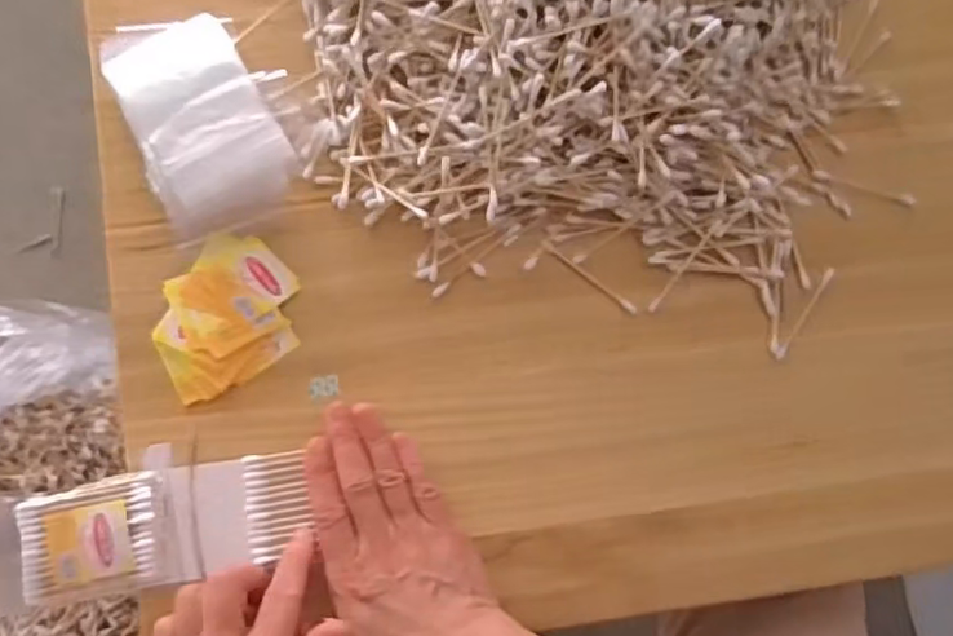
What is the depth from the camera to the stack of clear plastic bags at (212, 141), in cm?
45.5
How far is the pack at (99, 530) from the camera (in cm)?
43.5
